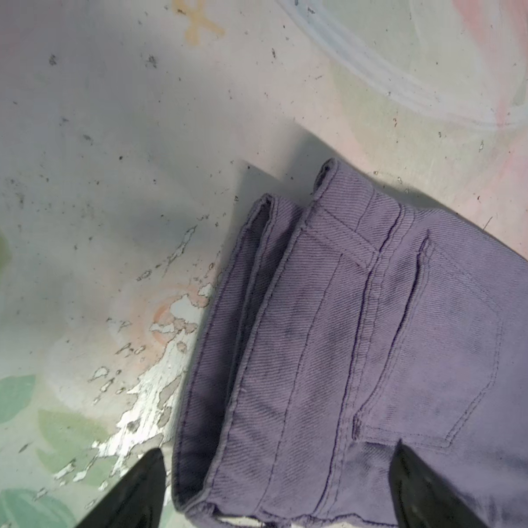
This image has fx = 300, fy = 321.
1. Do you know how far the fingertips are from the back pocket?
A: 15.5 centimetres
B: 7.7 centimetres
A
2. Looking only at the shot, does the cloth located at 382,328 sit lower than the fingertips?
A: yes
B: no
B
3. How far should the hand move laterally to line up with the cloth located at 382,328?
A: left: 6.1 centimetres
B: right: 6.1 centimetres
B
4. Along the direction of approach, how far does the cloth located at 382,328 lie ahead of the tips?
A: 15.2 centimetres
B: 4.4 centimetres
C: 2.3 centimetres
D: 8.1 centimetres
D
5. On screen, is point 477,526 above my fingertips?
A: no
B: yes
A
